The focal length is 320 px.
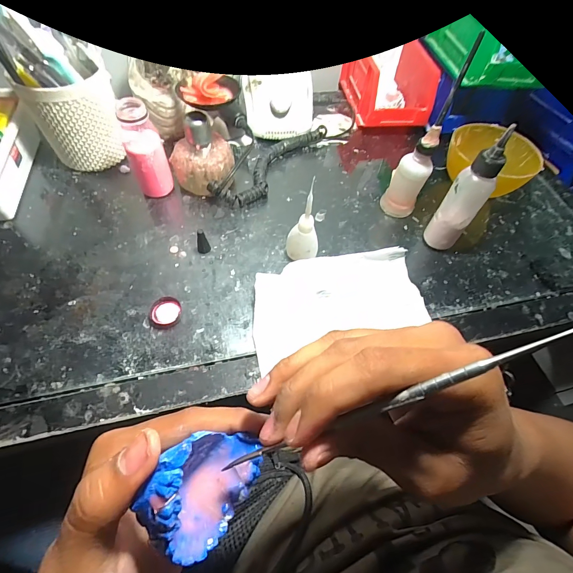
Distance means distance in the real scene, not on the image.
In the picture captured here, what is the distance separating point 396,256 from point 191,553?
1.046 feet

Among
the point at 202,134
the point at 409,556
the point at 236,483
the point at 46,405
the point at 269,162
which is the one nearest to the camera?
the point at 236,483

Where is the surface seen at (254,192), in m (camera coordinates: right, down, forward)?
(-0.040, -0.119, 0.412)

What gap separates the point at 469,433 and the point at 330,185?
0.37 meters

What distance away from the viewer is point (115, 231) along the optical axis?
15.06 inches

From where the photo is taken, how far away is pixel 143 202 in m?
0.41

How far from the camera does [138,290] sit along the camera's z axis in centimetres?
34.4

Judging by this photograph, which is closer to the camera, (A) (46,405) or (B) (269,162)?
(A) (46,405)

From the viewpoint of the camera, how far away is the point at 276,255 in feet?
1.25

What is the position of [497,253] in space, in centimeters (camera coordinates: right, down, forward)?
(26.0, -4.1, 40.0)

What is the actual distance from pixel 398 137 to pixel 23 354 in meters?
0.56

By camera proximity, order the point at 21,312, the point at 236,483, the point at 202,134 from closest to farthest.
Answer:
the point at 236,483 < the point at 21,312 < the point at 202,134

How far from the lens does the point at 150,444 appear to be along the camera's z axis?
135 mm

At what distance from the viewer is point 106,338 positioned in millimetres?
313

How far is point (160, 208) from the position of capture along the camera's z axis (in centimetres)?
40.5

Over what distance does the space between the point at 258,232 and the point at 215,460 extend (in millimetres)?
271

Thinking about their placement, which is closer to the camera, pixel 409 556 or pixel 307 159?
pixel 409 556

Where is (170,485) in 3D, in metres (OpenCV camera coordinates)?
(-0.049, 0.083, 0.136)

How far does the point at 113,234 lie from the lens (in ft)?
1.25

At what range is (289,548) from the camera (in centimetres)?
24.9

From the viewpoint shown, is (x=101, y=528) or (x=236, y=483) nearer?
(x=101, y=528)

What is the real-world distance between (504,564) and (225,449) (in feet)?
0.64

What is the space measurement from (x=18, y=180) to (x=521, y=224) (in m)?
0.64
